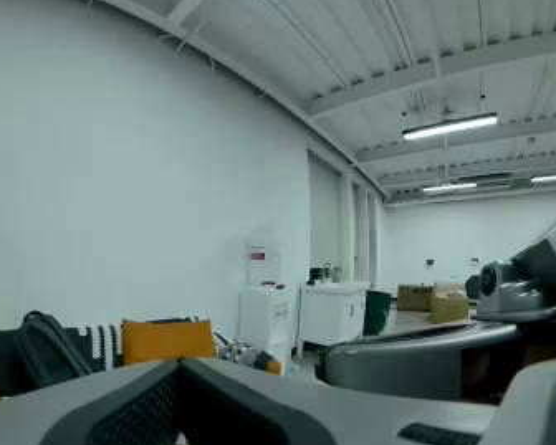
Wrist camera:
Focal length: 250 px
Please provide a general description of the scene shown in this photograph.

The photograph shows an indoor space with plain pale walls and a high white ceiling with exposed beams. Seating with a dark bag and cushions is visible on the left, while white units, a dark green bin and cardboard boxes stand farther back. Grey and black equipment occupies the foreground and the right side.

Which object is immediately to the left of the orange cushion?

A black-and-white patterned cushion is immediately to the left of the orange cushion.

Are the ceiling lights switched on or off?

The ceiling lights are switched on.

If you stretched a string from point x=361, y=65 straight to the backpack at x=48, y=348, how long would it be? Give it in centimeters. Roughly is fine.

339 centimetres

